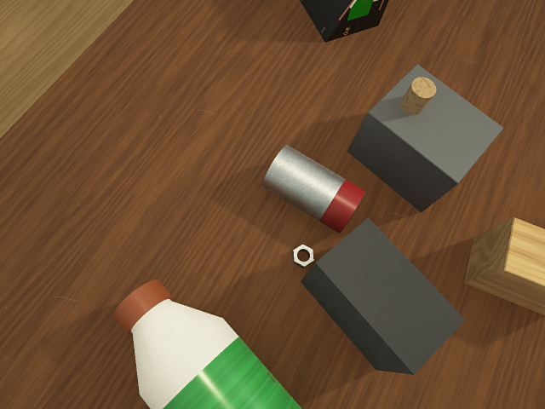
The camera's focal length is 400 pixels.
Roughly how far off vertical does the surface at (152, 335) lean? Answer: 59 degrees.
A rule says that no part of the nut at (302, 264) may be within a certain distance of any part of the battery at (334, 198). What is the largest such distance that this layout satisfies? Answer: 1.8 centimetres.
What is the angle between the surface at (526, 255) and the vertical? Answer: 90 degrees.
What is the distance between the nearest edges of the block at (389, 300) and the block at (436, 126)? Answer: 5.8 centimetres.
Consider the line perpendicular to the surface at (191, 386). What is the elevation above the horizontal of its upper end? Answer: 82 degrees.
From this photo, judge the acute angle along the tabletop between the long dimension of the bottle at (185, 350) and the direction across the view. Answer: 47 degrees.
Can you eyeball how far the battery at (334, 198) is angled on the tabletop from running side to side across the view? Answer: 32 degrees.
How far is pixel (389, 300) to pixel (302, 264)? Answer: 6.9 centimetres.
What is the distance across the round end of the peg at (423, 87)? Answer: 1.5 centimetres.
